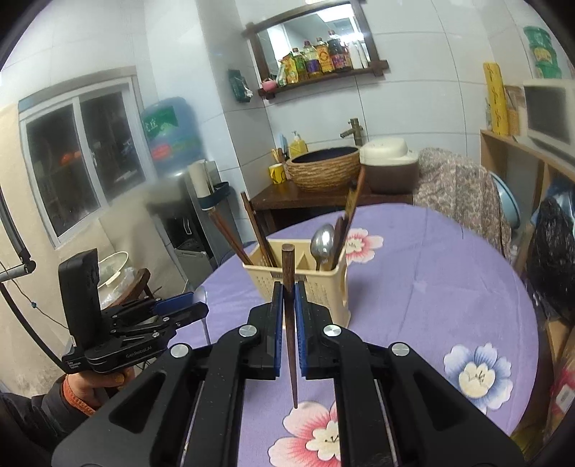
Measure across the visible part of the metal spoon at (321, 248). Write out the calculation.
Physical size ≈ 5.8 cm
Edge pixels: (320, 264), (323, 225)
Size in the image = √((323 - 320)² + (264 - 225)²) = 39 px
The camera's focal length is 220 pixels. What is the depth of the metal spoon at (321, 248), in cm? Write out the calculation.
Depth = focal length × physical size / size in the image = 220 × 5.8 / 39 = 32.7 cm
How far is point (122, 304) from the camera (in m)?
0.212
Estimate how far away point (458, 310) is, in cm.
28.3
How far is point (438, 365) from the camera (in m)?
0.222
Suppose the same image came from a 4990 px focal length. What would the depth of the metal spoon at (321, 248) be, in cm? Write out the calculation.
Depth = focal length × physical size / size in the image = 4990 × 5.8 / 39 = 742.1 cm
